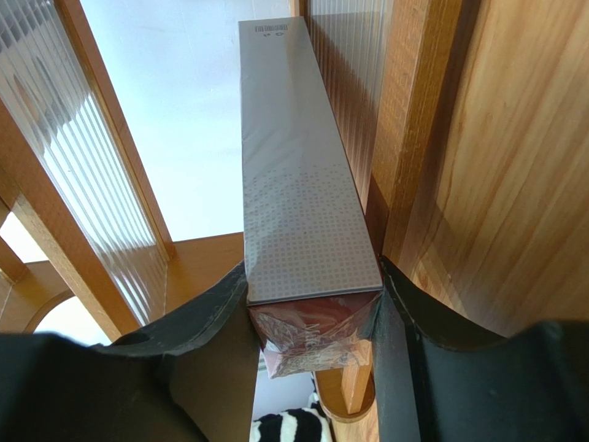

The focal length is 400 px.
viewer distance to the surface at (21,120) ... 15.8 centimetres
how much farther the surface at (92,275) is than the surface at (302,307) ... 8.8 centimetres
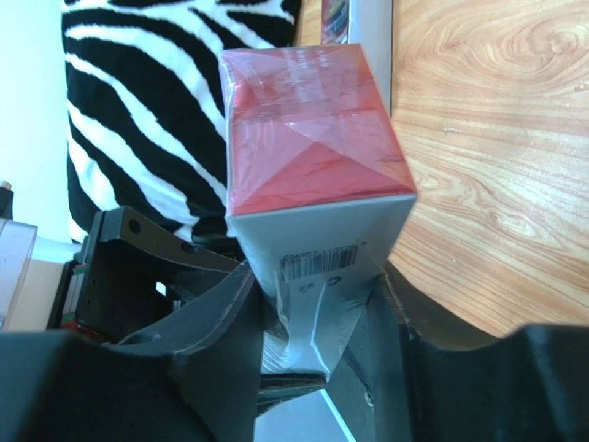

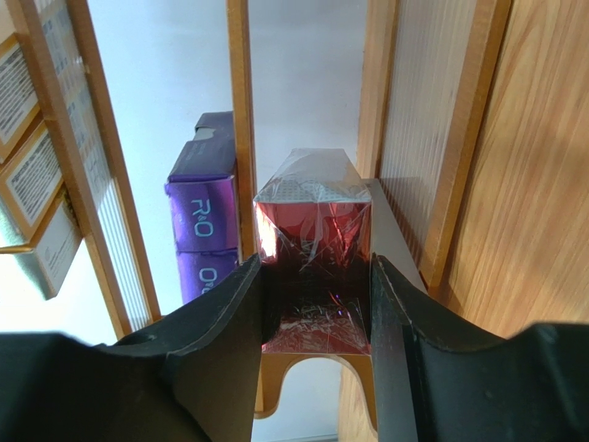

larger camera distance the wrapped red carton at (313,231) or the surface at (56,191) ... The surface at (56,191)
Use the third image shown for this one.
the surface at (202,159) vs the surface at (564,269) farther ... The surface at (202,159)
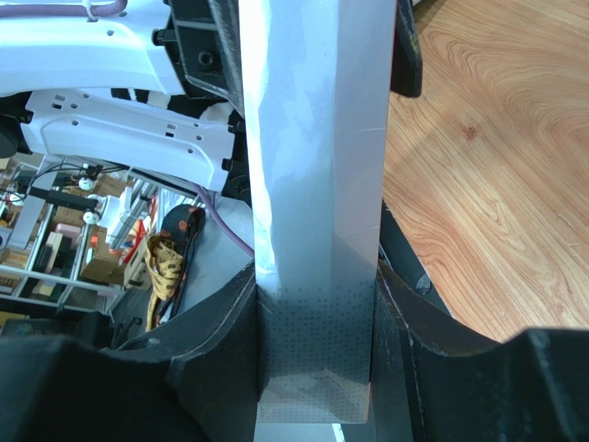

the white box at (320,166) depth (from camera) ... 9.9 centimetres
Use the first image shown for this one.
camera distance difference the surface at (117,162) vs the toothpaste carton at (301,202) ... 15.1 centimetres
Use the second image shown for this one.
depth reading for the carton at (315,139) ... 8.4 centimetres
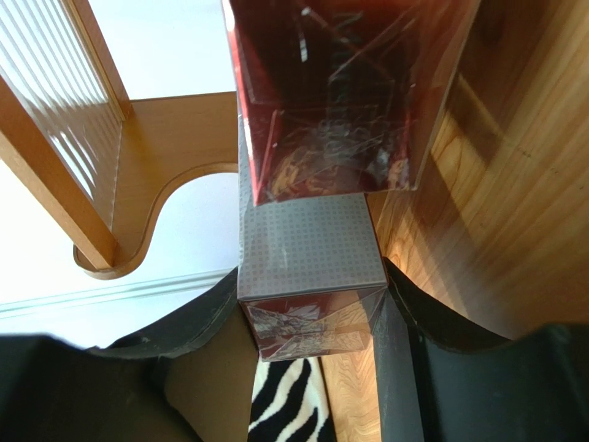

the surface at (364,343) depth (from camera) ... 13.8 centimetres
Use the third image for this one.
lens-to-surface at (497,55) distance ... 20.7 centimetres
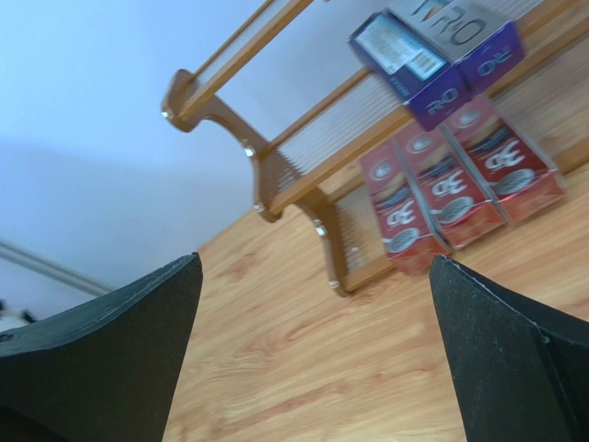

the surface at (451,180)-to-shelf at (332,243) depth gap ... 12.4 centimetres
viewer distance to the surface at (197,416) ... 62.2 centimetres
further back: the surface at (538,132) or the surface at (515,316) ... The surface at (538,132)
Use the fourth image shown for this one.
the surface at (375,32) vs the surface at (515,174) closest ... The surface at (375,32)
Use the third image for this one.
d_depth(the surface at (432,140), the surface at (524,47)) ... 10.3 centimetres
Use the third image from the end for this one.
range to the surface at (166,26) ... 29.7 centimetres
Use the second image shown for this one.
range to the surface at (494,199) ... 21.9 centimetres
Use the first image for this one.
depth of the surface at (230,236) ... 39.4 centimetres
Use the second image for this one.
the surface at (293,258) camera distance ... 9.3 centimetres
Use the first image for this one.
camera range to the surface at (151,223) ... 34.9 centimetres
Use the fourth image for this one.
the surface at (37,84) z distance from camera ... 33.7 centimetres
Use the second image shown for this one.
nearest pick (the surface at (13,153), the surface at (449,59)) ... The surface at (449,59)
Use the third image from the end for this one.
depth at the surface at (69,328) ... 387.5 centimetres
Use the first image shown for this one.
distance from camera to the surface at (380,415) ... 11.4 centimetres
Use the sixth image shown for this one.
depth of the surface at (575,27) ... 45.9 centimetres
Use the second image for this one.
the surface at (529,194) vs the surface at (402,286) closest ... The surface at (402,286)
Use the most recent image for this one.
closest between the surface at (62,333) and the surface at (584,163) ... The surface at (62,333)
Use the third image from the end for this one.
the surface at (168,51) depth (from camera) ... 29.7 centimetres
